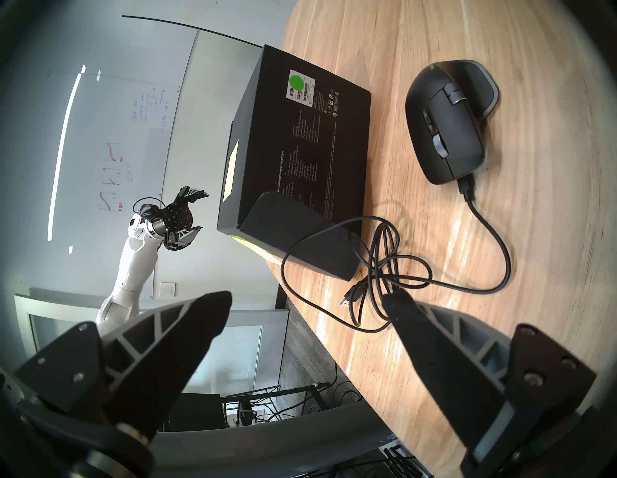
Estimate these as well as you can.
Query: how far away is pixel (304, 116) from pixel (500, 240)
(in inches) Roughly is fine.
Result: Close to 9 in.
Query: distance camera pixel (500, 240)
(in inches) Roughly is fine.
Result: 6 in or so.
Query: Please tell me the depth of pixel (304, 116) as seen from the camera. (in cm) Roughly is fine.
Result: 26 cm from the camera.
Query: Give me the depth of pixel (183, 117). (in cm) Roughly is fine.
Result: Roughly 179 cm.
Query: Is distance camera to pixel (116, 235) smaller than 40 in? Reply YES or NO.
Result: NO
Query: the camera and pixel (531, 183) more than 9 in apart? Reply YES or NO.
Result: NO
